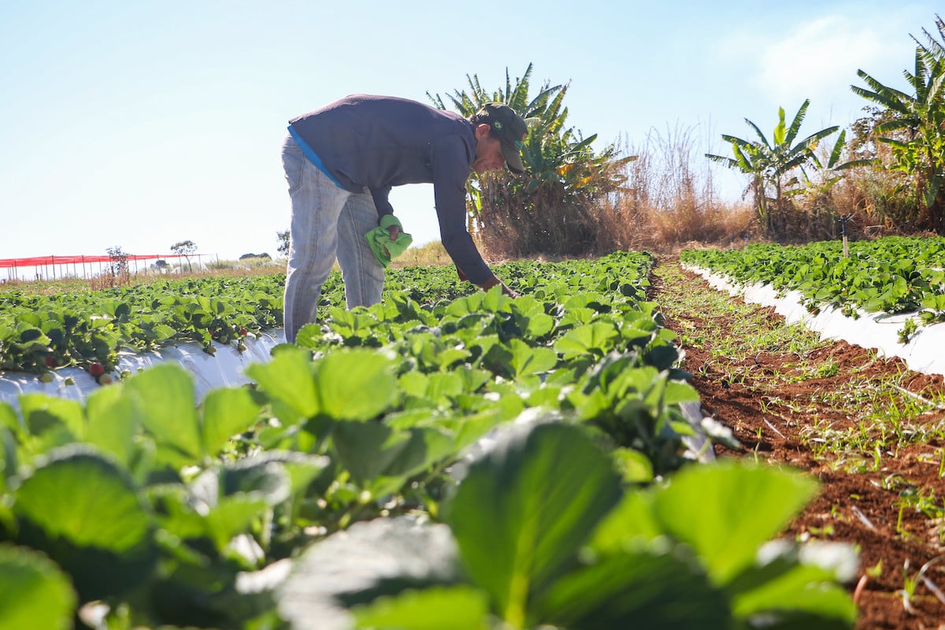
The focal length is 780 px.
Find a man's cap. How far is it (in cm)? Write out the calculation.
Position in the image: (506, 131)
Endpoints: (493, 103), (524, 172)
Size in pixels = √((524 − 493)² + (172 − 103)²) = 76 px
Real size ≈ 27.7 cm
Depth = focal length × real size / size in pixels = 780 × 27.7 / 76 = 284.3 cm
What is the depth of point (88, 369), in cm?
299.6
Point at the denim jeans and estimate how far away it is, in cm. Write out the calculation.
Position in the image: (326, 241)
Endpoints: (288, 135), (315, 318)
Size in pixels = √((315 − 288)² + (318 − 135)²) = 185 px
Real size ≈ 69.1 cm
Depth = focal length × real size / size in pixels = 780 × 69.1 / 185 = 291.3 cm
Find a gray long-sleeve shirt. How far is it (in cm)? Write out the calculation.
Position in the image: (401, 159)
Endpoints: (329, 104), (491, 272)
Size in pixels = √((491 − 329)² + (272 − 104)²) = 233 px
Real size ≈ 82.1 cm
Depth = focal length × real size / size in pixels = 780 × 82.1 / 233 = 274.8 cm
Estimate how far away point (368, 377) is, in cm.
99.7
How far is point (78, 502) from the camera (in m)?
0.853
